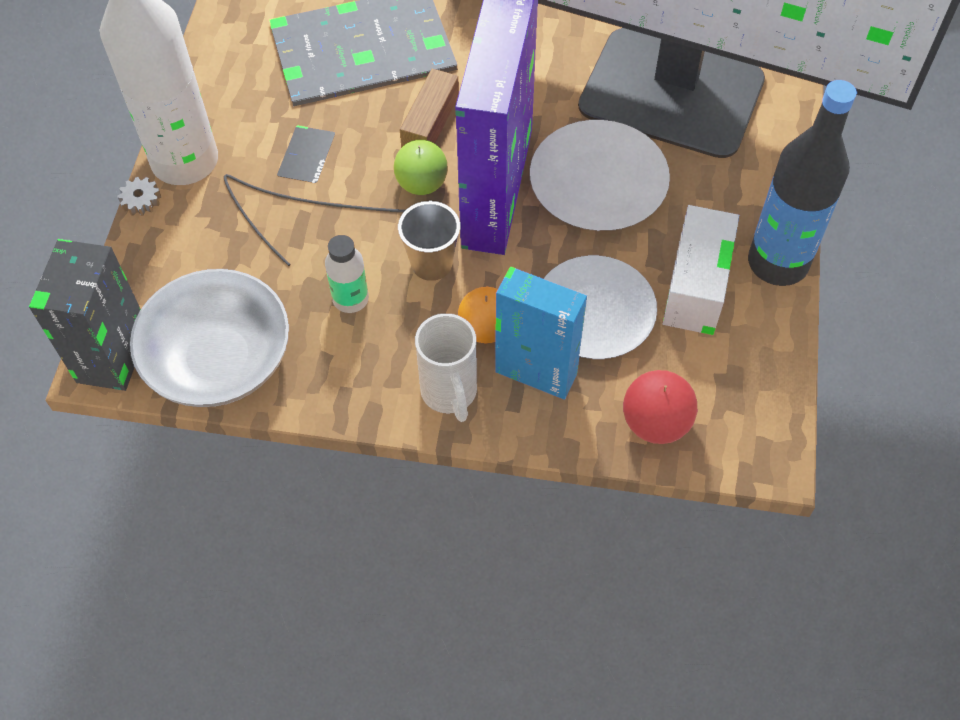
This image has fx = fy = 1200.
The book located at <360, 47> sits 1.64 meters from the camera.
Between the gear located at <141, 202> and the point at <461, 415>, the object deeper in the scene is the gear located at <141, 202>.
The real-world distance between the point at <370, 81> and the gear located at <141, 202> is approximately 0.34 meters.
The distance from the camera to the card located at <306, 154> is 1.56 meters.
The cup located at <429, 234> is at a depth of 1.47 meters.
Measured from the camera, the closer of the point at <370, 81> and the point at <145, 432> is the point at <370, 81>.
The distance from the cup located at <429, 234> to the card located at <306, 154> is 0.22 meters.
